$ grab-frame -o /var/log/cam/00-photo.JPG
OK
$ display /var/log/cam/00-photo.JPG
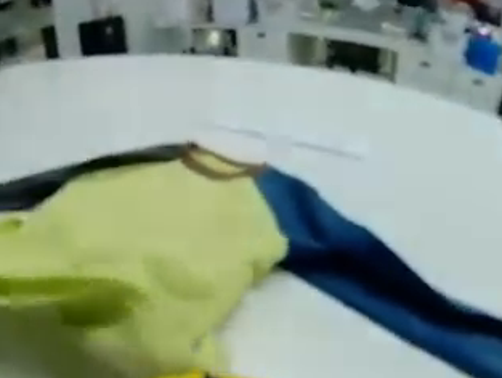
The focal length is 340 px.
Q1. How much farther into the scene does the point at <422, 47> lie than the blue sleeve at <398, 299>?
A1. about 70.3 inches

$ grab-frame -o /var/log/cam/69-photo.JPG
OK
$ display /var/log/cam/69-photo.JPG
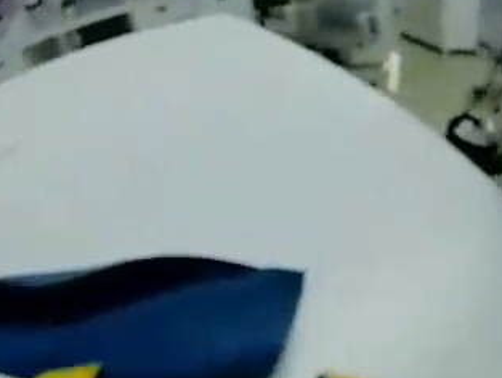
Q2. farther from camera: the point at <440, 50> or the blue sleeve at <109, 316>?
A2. the point at <440, 50>

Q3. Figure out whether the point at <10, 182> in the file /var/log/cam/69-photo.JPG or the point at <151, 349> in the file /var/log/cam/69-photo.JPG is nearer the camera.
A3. the point at <151, 349> in the file /var/log/cam/69-photo.JPG

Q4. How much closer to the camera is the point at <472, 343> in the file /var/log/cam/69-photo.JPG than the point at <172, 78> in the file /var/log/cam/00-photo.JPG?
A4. 31.5 inches

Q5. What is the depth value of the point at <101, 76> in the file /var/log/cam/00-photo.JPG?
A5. about 39.0 inches

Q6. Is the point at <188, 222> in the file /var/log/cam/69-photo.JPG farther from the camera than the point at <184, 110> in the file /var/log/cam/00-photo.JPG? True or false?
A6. false

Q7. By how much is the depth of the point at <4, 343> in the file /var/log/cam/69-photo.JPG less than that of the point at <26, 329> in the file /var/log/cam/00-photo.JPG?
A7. 3.4 inches

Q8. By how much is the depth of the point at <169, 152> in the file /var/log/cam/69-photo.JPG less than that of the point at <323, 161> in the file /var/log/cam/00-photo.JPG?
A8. 8.4 inches

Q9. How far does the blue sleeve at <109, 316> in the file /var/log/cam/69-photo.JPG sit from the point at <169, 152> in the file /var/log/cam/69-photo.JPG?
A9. about 6.8 inches

